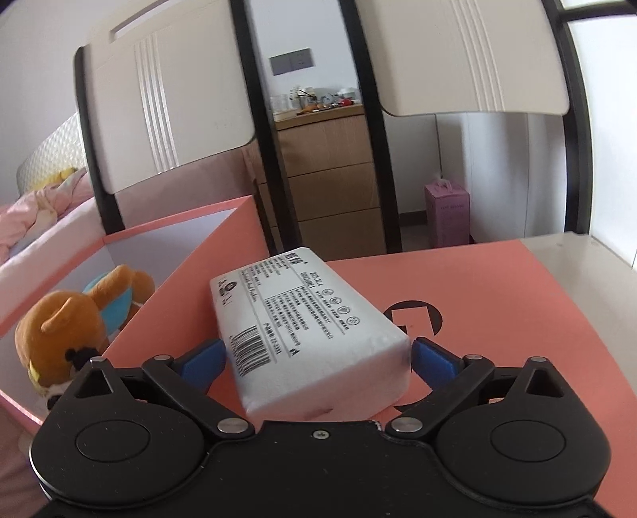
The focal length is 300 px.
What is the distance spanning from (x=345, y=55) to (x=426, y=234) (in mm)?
821

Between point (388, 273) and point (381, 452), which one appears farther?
point (388, 273)

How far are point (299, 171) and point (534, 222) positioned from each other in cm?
62.3

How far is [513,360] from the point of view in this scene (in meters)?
0.161

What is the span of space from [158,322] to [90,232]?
0.378m

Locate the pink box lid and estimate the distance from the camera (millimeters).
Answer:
(498,311), 205 millimeters

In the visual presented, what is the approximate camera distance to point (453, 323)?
8.17 inches

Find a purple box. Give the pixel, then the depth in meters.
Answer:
[448,215], 0.951 meters

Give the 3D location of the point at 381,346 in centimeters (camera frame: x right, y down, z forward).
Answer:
(2.3, 3.1, 11.2)

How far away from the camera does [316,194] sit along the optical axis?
84.3 cm

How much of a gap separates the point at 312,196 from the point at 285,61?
25.87 inches

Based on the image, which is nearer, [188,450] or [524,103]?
[188,450]

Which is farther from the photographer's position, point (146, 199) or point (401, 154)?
point (401, 154)

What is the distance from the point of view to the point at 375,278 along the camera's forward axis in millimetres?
281

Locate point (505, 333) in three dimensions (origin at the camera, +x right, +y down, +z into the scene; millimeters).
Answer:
(133, 48, 184)

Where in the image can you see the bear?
(68, 331)

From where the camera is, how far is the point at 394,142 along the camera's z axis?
1129mm

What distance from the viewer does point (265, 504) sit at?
0.037 m

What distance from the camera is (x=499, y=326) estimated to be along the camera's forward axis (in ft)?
0.628

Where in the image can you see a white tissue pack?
(311, 331)

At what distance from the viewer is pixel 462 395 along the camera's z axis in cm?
6.8
